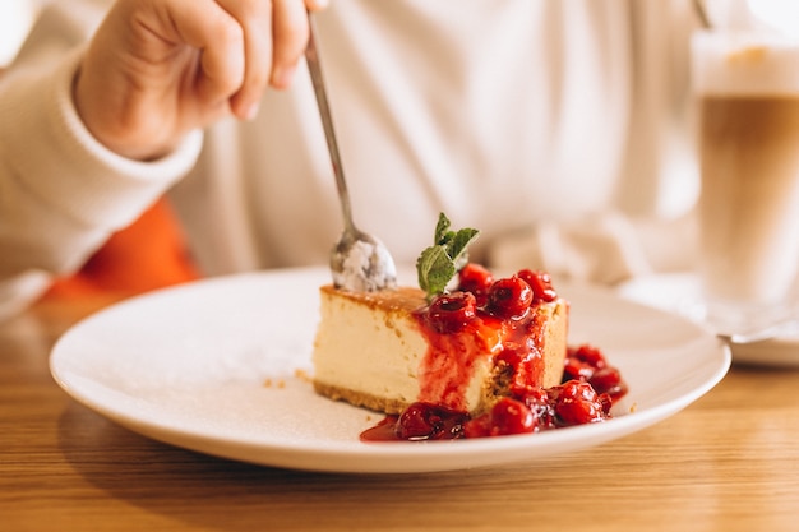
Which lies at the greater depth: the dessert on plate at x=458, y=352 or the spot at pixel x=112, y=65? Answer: the spot at pixel x=112, y=65
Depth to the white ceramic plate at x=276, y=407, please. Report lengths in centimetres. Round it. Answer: 49cm
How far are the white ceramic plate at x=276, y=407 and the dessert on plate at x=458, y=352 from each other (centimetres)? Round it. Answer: 7cm
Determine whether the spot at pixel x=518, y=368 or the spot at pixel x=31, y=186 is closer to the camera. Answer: the spot at pixel x=518, y=368
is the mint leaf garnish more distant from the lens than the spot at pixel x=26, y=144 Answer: nope
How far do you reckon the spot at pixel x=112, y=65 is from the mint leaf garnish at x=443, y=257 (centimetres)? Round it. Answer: 19cm
